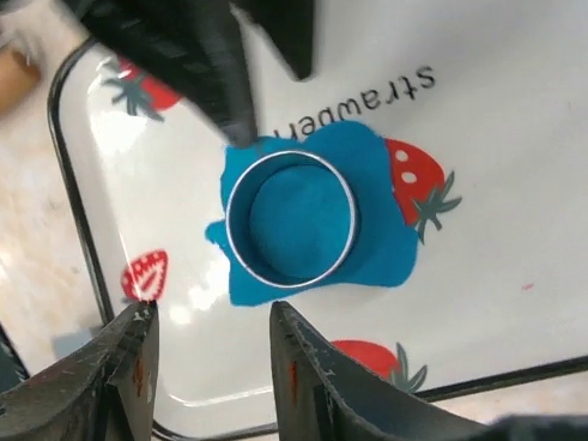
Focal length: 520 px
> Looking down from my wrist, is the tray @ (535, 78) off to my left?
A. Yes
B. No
B. No
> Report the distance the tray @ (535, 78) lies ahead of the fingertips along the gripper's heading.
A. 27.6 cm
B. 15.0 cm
B. 15.0 cm
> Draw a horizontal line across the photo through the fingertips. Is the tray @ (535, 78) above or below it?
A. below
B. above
B. above
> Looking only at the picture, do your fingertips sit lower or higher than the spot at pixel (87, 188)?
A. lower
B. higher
A. lower
